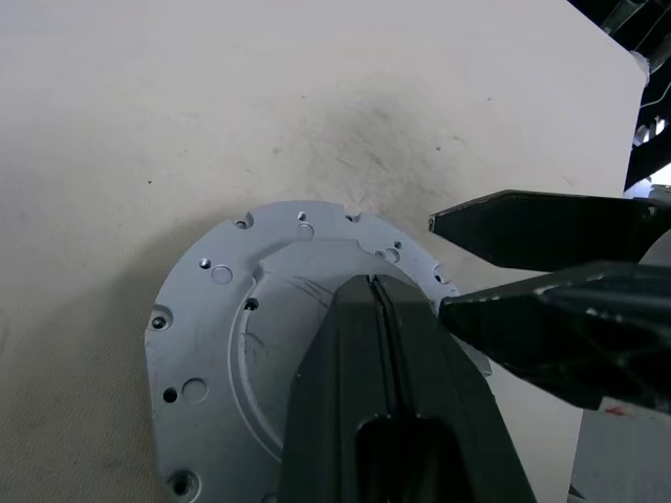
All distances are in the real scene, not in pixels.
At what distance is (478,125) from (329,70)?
0.09 metres

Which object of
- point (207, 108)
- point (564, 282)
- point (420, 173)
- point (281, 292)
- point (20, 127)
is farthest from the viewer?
point (420, 173)

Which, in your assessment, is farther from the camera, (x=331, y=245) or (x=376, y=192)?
(x=376, y=192)

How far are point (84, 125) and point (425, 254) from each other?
0.12 metres

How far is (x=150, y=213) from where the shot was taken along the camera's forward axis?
0.13m

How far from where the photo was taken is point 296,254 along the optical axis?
0.10 metres

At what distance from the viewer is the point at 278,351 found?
88 mm

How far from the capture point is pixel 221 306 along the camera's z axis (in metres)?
0.09

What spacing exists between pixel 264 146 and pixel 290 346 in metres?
0.10

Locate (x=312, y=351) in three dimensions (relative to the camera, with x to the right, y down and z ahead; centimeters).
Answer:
(-0.4, 1.8, 7.7)

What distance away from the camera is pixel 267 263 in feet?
0.32

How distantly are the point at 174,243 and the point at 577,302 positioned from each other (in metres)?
0.11

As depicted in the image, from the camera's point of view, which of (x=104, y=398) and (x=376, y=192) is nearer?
(x=104, y=398)

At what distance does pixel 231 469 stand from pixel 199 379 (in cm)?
1.8

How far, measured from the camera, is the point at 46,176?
124mm

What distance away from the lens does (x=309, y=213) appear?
11.5cm

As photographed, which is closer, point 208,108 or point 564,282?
point 564,282

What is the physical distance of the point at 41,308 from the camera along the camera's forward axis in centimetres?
10.8

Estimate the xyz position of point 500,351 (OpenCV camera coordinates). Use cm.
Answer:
(3.1, 1.8, 7.8)

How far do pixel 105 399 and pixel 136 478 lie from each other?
0.068ft

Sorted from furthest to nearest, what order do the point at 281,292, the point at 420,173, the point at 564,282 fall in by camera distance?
1. the point at 420,173
2. the point at 281,292
3. the point at 564,282

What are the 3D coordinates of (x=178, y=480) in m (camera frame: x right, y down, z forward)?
(-0.028, 0.041, 0.074)

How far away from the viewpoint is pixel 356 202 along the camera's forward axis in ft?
0.56
